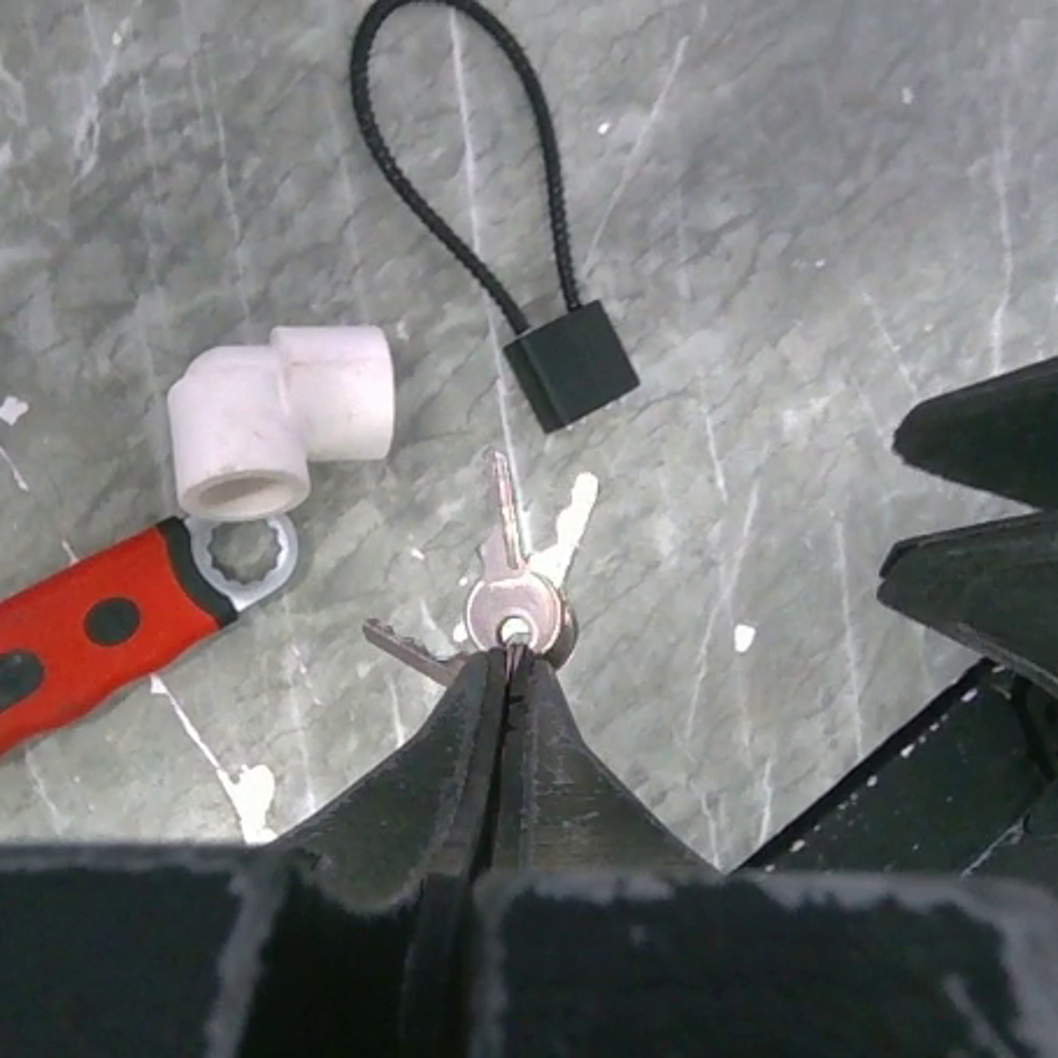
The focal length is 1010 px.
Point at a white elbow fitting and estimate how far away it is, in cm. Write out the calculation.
Location: (280, 405)
Edges: (170, 434), (392, 410)
Size in pixels = sqrt((392 - 170)^2 + (434 - 410)^2) = 223 px
Real size: about 5.7 cm
Distance = focal length * real size / size in pixels = 1010 * 5.7 / 223 = 25.8 cm
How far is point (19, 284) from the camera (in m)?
0.266
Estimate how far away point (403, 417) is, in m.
0.310
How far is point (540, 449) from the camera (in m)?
0.329
